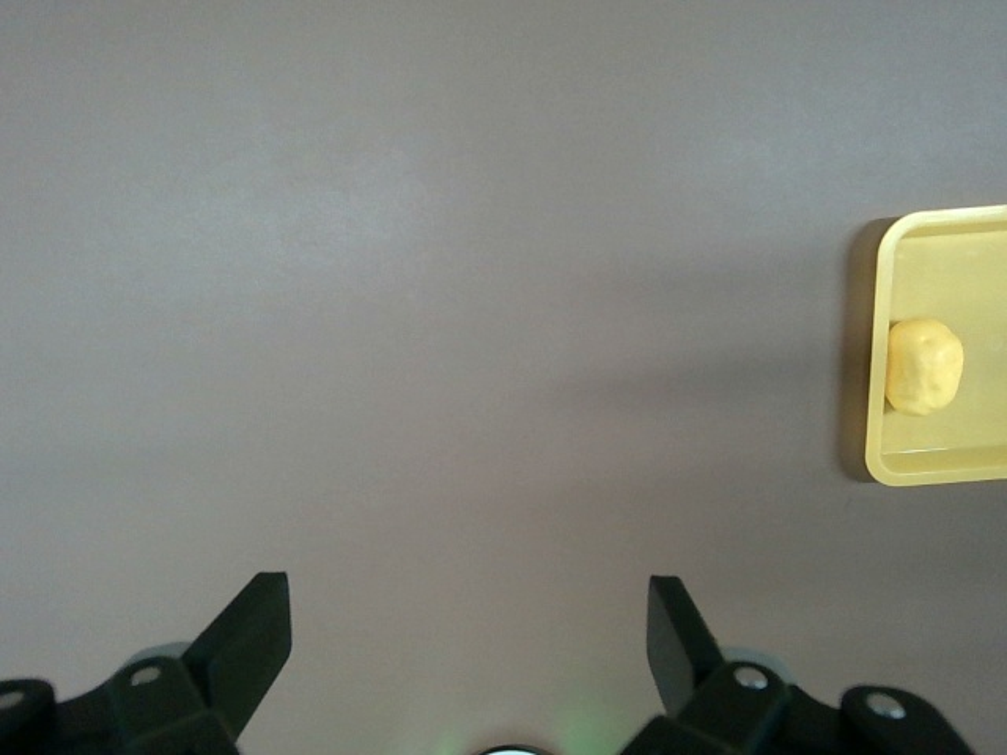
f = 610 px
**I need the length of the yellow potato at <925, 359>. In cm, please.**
9 centimeters.

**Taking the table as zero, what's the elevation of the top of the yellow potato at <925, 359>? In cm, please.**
3 centimeters.

